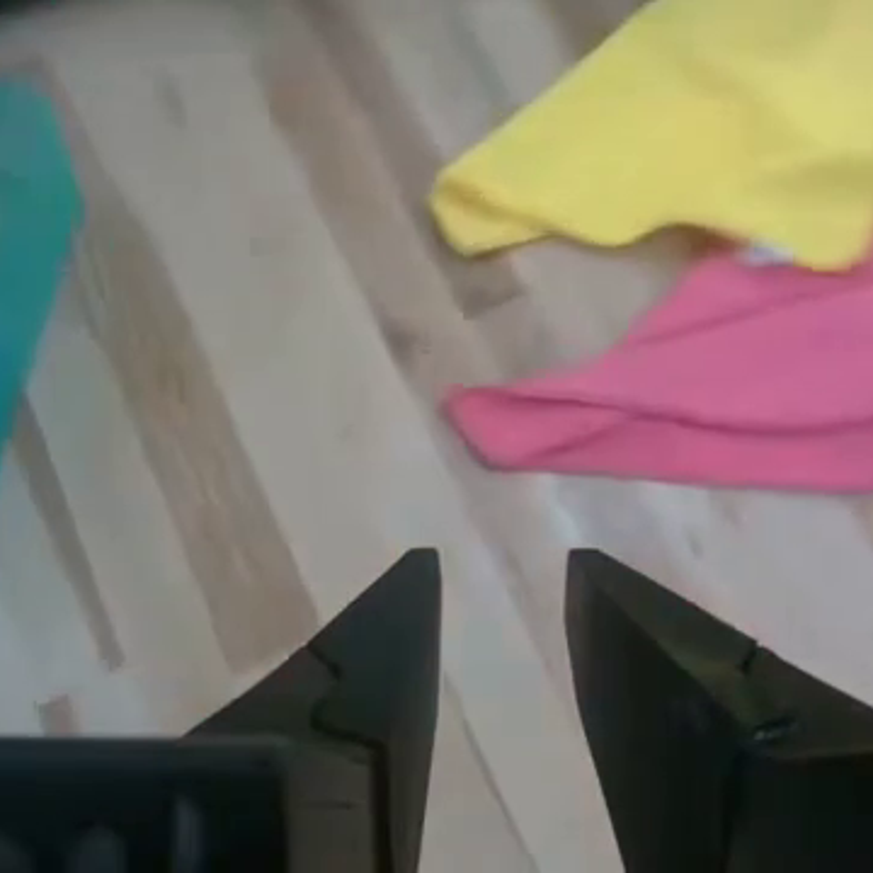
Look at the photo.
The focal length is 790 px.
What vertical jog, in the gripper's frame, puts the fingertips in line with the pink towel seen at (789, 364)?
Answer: down by 1.9 in
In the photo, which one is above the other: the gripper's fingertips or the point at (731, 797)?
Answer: the gripper's fingertips
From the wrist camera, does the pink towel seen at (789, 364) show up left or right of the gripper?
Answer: right
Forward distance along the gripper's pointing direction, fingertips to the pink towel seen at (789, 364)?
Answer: about 11.5 in
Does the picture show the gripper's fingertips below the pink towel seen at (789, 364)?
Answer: yes
